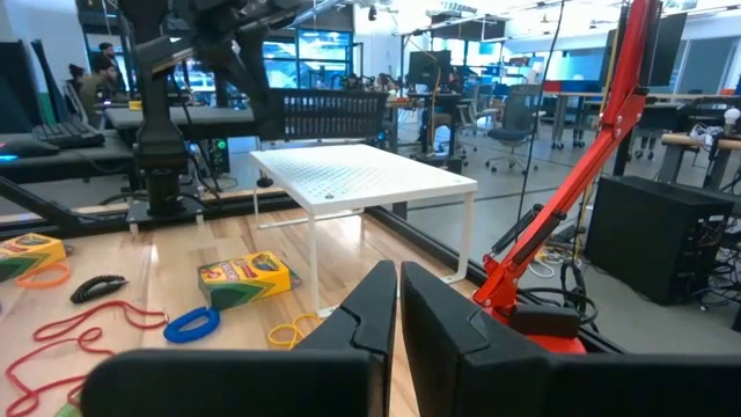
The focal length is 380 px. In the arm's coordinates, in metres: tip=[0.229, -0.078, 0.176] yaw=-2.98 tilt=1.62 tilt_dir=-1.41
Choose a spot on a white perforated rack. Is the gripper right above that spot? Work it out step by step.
White perforated rack: pixel (349, 177)
Where the gripper would land: below the image
Offset right in the image: about -0.035 m
Offset up in the image: about 0.372 m
Image right, in the arm's axes = (cos(yaw), sin(yaw)) = (cos(-2.98), sin(-2.98)) = (-0.987, -0.161)
Image up, in the arm's axes = (-sin(yaw), cos(yaw)) = (0.161, -0.987)
Move = offset right * image right + offset up * image up = -0.035 * (-0.987, -0.161) + 0.372 * (0.161, -0.987) = (0.094, -0.362) m
Target = tip + move = (0.229, -0.078) + (0.094, -0.362) = (0.323, -0.440) m
Distance to move = sqrt(0.094^2 + (-0.362)^2) = 0.374 m
Lined up (within 0.02 m)? 0.374 >= 0.02, so no
